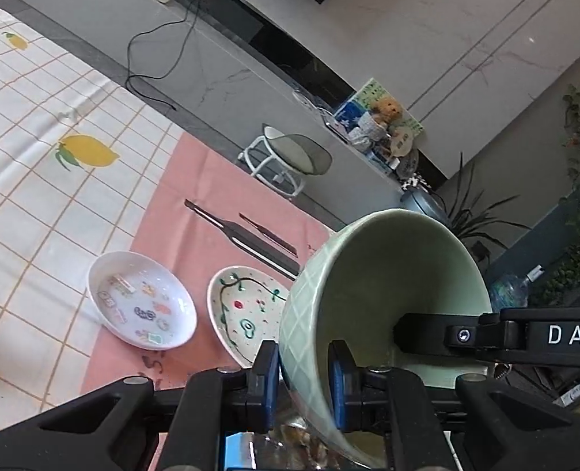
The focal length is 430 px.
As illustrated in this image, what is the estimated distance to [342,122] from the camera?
206.0 cm

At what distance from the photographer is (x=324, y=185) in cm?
199.6

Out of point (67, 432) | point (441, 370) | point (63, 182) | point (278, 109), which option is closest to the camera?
point (67, 432)

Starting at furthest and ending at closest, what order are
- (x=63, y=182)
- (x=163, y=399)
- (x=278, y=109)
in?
(x=278, y=109) → (x=63, y=182) → (x=163, y=399)

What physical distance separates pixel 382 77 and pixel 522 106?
0.852 m

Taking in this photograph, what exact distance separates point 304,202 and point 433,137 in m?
0.822

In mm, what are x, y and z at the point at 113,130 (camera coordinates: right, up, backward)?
(-217, 129, -487)

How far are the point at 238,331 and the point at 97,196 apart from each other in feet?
0.626

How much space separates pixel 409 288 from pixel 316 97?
199.9 centimetres

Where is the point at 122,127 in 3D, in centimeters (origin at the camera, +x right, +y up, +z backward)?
(-21.4, 13.9, -51.2)

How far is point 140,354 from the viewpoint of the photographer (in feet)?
1.011

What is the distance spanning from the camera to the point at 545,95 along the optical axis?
203.5 centimetres

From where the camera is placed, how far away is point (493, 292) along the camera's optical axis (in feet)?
8.720

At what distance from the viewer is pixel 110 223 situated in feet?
1.257

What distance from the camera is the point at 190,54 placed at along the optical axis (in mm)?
1607

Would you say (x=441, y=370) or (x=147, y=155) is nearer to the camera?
(x=441, y=370)

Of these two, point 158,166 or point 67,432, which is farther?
point 158,166

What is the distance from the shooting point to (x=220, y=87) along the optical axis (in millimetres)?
1697

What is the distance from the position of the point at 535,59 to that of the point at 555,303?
1.717 m

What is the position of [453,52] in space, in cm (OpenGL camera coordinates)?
(80.2, 91.6, -189.5)

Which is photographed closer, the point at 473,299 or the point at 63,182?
the point at 473,299

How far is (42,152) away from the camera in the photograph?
37.0 centimetres

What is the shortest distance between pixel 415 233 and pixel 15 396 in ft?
0.807
